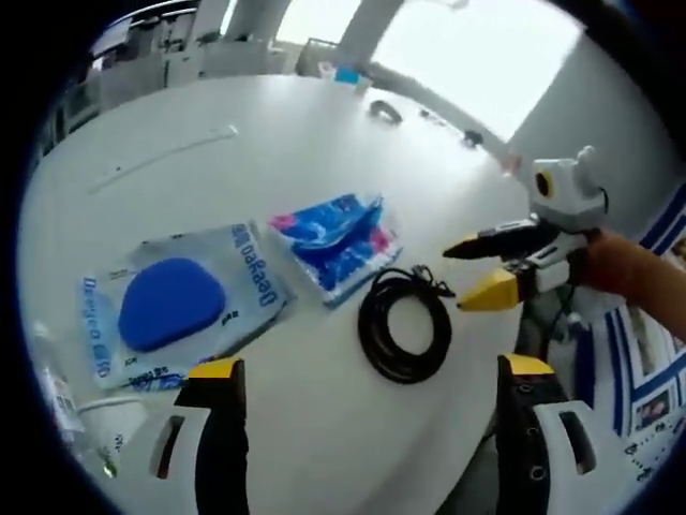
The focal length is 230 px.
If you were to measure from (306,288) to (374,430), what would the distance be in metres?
0.14

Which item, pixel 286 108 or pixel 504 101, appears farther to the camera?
pixel 504 101

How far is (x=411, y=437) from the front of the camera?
158 millimetres

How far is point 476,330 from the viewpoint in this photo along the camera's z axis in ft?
0.86

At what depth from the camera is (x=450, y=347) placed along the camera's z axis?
23.3 cm

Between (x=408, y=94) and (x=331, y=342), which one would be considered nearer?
(x=331, y=342)

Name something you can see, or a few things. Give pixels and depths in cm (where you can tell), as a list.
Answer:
- pad packet (177, 300): 13.8 cm
- patterned packet (338, 241): 22.2 cm
- cable (403, 322)

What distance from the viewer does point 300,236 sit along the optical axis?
0.22 meters

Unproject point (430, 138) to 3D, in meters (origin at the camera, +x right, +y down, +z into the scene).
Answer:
(0.247, -0.470, 0.739)

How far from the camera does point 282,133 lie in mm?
364

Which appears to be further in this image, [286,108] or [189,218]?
[286,108]

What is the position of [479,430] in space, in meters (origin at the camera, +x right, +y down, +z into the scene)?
(0.128, 0.186, 0.179)

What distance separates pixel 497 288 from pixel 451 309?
127 mm

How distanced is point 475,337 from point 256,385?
0.824ft

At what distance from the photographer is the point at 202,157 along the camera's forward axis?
0.25 metres

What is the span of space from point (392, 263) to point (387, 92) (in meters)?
1.46

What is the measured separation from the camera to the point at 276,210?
0.816 ft

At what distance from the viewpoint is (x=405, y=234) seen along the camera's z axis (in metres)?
0.32
